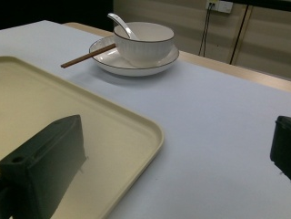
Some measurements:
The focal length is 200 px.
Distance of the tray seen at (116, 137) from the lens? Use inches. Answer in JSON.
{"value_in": 9.9}
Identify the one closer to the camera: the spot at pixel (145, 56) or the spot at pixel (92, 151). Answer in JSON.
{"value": "spot at pixel (92, 151)"}
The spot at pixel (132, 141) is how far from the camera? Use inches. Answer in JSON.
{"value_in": 9.7}
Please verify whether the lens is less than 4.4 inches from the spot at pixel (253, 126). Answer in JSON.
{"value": false}
